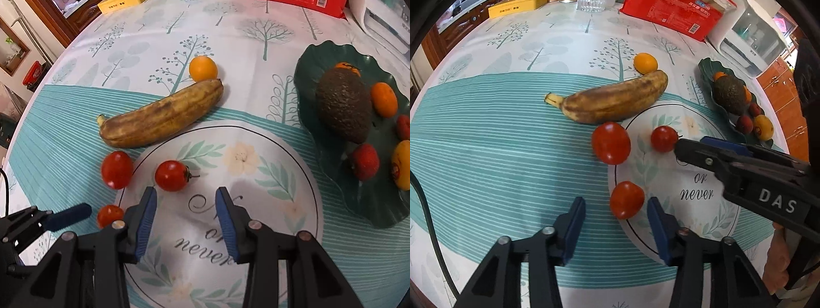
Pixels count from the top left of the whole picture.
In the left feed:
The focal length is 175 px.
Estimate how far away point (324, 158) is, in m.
0.11
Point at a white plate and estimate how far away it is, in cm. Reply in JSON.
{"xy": [257, 206], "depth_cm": 13.4}
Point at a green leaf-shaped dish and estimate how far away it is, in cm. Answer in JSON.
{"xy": [313, 62], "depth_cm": 14.8}
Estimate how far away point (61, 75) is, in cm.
31.5
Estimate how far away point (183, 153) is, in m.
0.17
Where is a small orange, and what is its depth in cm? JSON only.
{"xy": [203, 68], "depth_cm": 17.2}
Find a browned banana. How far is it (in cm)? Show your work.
Position in the image: (162, 114)
Endpoints: (157, 101), (170, 136)
Apparent span = √((170 − 157)² + (136 − 101)²) = 37 px
Real span ≈ 3.5 cm
Depth = focal length × real span ÷ apparent span = 175 × 3.5 ÷ 37 = 16.6 cm
